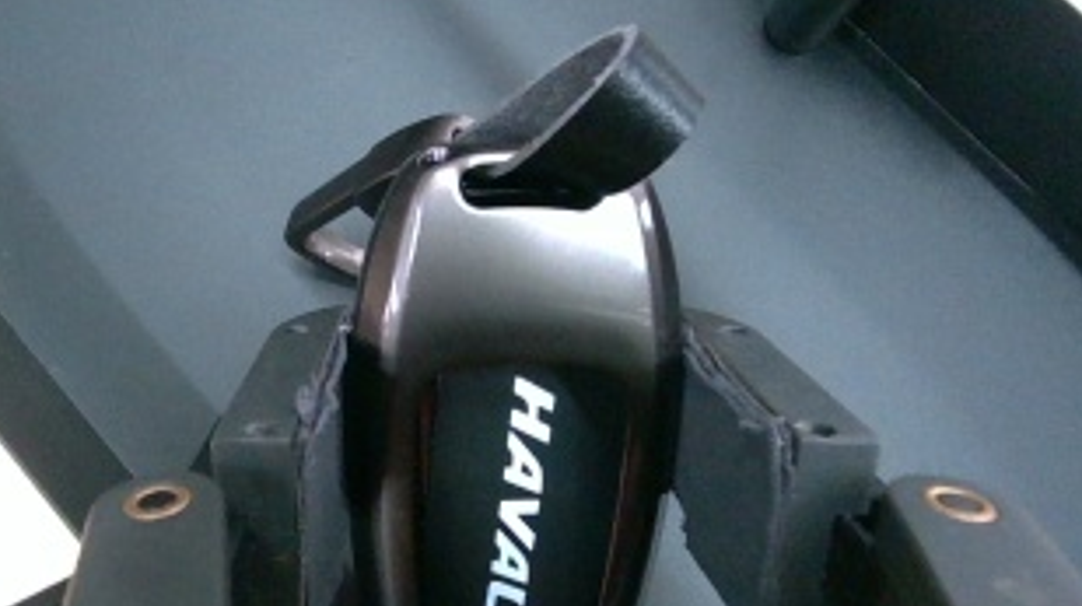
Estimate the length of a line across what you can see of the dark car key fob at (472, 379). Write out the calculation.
True span ≈ 3.8 cm
Edge pixels: (344, 373), (676, 390)
Span in the image = √((676 - 344)² + (390 - 373)²) = 332 px
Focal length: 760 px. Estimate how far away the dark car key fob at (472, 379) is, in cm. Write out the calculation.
Distance from the camera = focal length · true span / span in the image = 760 · 3.8 / 332 = 8.7 cm
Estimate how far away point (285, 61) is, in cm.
14.0
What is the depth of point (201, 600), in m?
0.056
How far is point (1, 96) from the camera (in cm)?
13.8
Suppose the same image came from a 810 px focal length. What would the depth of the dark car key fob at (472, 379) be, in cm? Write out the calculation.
Distance from the camera = focal length · true span / span in the image = 810 · 3.8 / 332 = 9.3 cm
